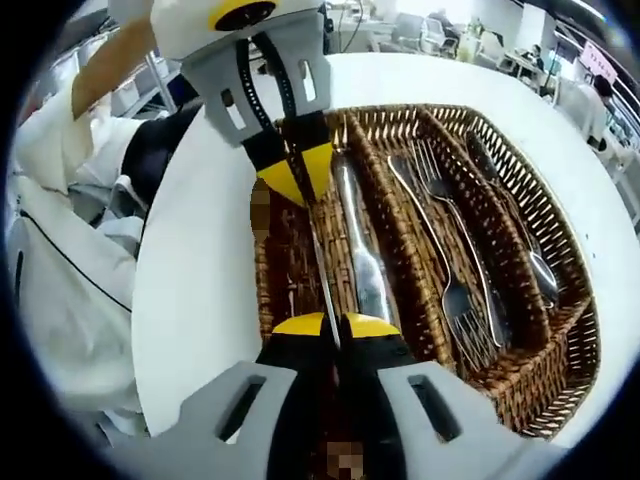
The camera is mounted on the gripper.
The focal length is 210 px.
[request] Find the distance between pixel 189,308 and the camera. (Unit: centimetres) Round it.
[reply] Somewhere near 15cm.
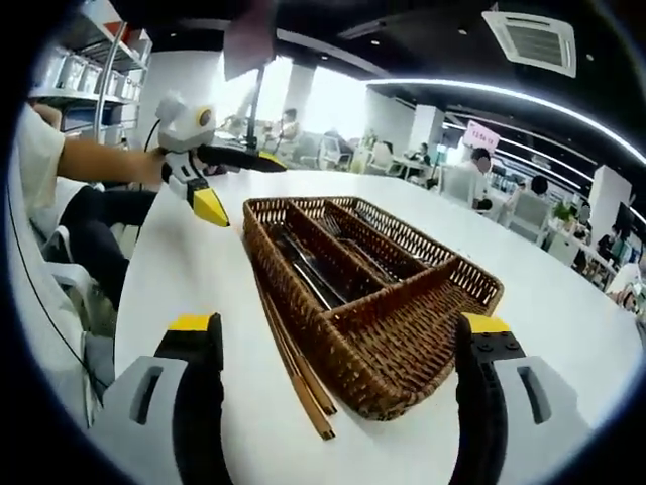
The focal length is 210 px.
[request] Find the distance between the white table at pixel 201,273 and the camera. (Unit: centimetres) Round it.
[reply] Somewhere near 23cm.
